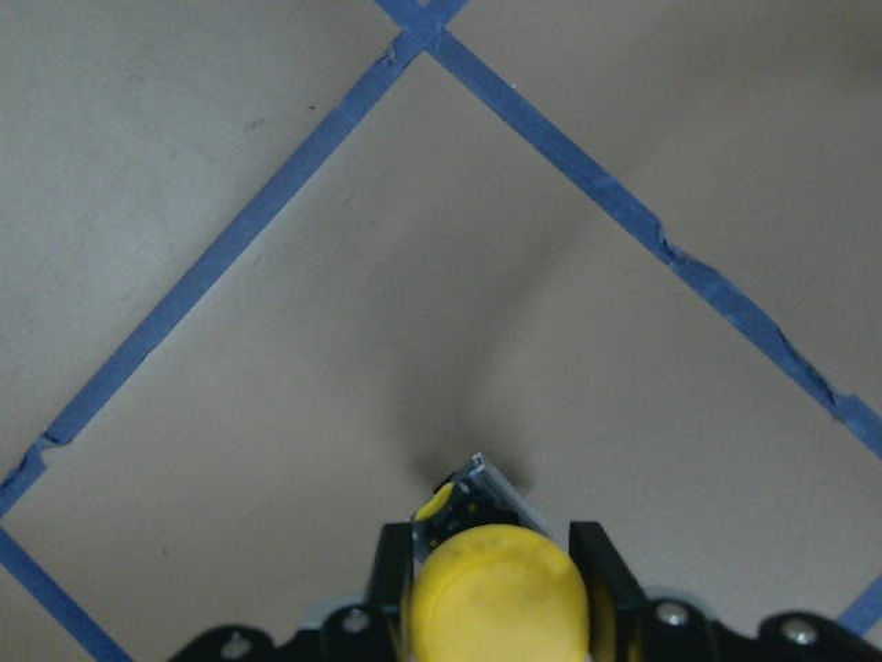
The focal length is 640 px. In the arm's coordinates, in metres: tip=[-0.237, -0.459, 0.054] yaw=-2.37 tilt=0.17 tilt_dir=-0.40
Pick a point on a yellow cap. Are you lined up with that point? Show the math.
Yellow cap: at (496, 600)
Spot straight below the gripper: (490, 561)
Gap right in the picture: about 0.001 m
Gap up in the picture: about -0.001 m
Picture right, in the arm's axes = (cos(yaw), sin(yaw)) = (cos(-2.37), sin(-2.37)) = (-0.717, -0.697)
Picture up, in the arm's axes = (-sin(yaw), cos(yaw)) = (0.697, -0.717)
Move = gap right * picture right + gap up * picture up = 0.001 * (-0.717, -0.697) + (-0.001) * (0.697, -0.717) = (-0.001, 0.000) m
Goal = tip + move = (-0.237, -0.459) + (-0.001, 0.000) = (-0.238, -0.459) m
Length of the move = sqrt((-0.001)^2 + 0.000^2) = 0.001 m
Lined up (within 0.02 m)? 0.001 < 0.02, so yes
